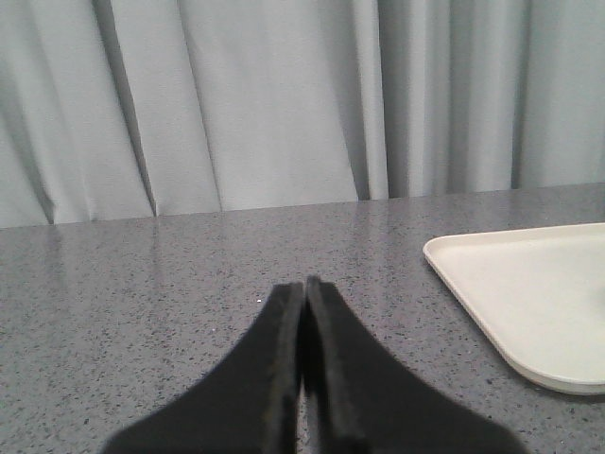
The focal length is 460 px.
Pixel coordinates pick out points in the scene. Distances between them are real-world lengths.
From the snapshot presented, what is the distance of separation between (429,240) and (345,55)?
0.298 metres

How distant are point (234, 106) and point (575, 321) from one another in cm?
45.4

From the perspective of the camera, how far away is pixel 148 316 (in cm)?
36.4

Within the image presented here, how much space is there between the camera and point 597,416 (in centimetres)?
23.0

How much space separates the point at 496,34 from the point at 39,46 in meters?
0.571

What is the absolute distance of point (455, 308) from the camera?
1.117ft

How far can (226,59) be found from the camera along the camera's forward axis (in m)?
0.596

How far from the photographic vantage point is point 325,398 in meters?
0.077

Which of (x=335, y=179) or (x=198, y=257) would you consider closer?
(x=198, y=257)

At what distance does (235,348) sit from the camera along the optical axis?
0.083m

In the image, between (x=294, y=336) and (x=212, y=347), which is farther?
(x=212, y=347)

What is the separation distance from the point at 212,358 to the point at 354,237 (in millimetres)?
238

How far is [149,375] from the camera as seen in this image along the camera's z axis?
0.953ft

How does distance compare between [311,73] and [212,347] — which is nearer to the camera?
[212,347]

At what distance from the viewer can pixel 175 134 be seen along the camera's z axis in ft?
1.961

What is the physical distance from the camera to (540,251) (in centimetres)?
42.3

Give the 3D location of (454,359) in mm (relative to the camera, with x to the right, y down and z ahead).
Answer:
(91, 93, 282)

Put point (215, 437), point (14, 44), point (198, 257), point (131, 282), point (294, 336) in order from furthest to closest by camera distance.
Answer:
point (14, 44), point (198, 257), point (131, 282), point (294, 336), point (215, 437)

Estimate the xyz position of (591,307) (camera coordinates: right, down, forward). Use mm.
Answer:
(200, 70, 324)

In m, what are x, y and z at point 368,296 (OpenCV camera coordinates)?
(0.052, 0.072, 0.368)

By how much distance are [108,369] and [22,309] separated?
0.145 meters

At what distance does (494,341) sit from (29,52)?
23.79 inches

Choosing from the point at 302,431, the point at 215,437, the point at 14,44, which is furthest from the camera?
the point at 14,44
